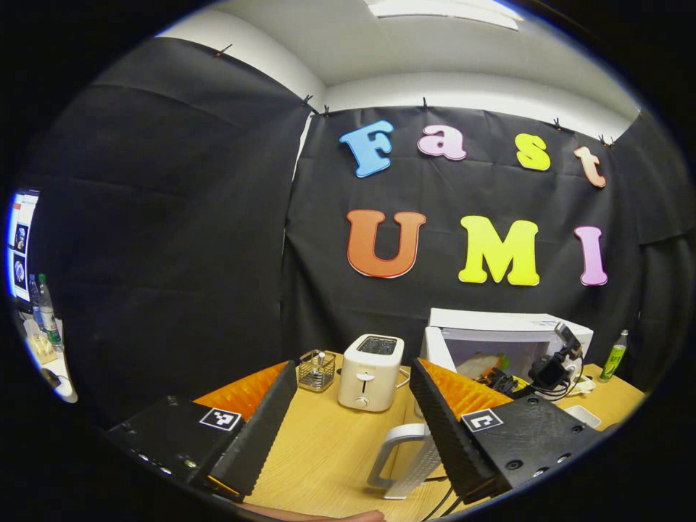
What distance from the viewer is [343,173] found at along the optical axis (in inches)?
37.43

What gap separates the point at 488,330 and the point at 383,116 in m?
1.130

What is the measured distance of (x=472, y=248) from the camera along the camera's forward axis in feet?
2.483

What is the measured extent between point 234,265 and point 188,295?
0.211 m

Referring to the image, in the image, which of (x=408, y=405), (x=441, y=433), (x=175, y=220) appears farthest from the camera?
(x=175, y=220)

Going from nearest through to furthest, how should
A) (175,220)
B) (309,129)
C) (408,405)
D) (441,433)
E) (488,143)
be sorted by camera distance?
(441,433)
(408,405)
(175,220)
(488,143)
(309,129)

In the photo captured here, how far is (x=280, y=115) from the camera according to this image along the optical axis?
854 millimetres

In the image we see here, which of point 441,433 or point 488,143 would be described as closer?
point 441,433

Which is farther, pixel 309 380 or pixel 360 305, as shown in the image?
pixel 360 305

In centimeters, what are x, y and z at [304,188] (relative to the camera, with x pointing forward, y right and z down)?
(95.9, -19.5, -36.2)

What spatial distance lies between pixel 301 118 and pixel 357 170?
473 millimetres

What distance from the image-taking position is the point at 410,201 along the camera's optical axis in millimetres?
858

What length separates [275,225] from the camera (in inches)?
35.44

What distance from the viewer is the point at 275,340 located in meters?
0.880

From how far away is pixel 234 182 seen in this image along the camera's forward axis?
73.9cm

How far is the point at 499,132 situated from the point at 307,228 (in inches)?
40.87

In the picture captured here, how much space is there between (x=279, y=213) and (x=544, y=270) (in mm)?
1088

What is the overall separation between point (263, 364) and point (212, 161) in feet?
2.989

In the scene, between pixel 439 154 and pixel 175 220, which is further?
pixel 439 154

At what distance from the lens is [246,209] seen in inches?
31.06

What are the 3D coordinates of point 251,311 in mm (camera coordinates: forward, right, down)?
(809, -367, 215)

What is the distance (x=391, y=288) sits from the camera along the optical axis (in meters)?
0.814

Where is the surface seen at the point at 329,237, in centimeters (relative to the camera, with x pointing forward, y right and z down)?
(90.9, -7.3, -10.6)
